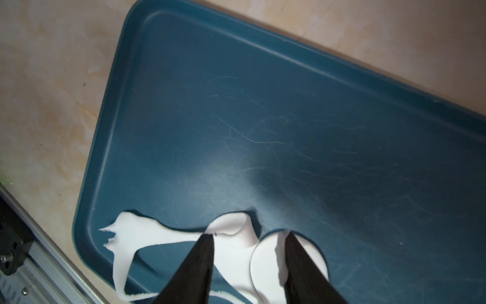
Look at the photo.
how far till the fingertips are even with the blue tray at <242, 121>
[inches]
Approx. 2.9 in
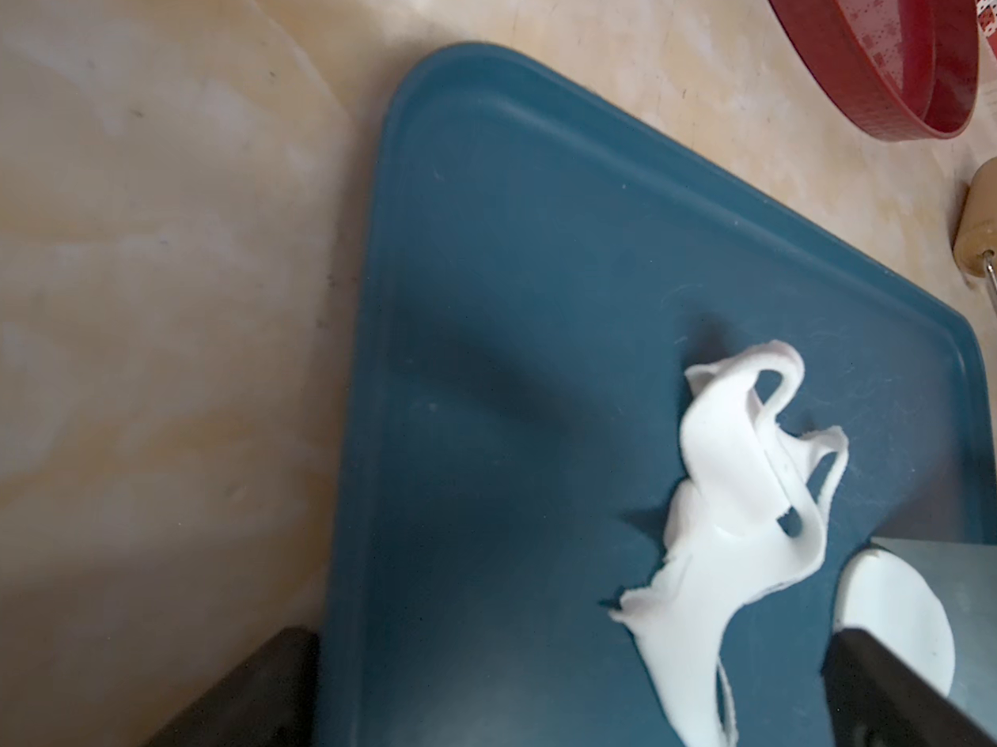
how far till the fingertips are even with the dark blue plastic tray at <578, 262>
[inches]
Approx. 3.0 in
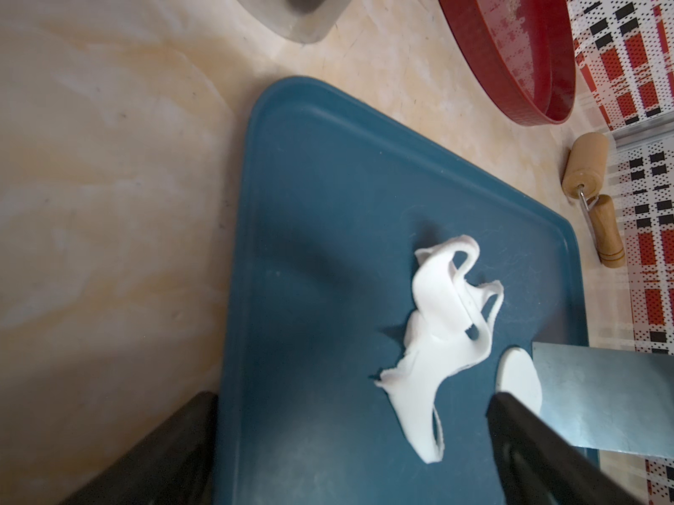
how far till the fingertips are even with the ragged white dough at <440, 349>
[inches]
Approx. 2.2 in
